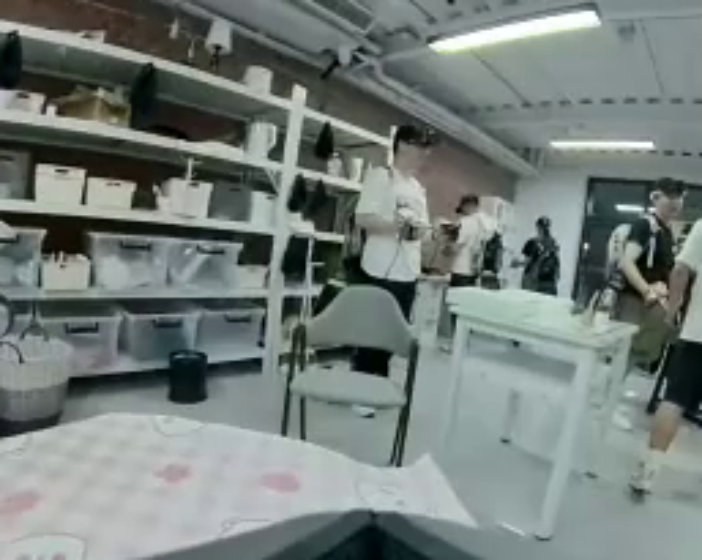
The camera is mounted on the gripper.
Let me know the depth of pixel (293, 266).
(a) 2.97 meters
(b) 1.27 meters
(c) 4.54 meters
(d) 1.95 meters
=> a
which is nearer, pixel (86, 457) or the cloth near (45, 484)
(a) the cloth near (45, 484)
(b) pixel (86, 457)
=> a
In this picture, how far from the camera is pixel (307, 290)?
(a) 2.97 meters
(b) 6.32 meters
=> a
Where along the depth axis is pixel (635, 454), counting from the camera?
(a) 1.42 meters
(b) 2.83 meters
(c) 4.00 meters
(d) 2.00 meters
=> d
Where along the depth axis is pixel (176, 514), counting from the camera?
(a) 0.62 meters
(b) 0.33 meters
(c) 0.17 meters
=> b
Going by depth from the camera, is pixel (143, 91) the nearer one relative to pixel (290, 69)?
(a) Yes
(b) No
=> a
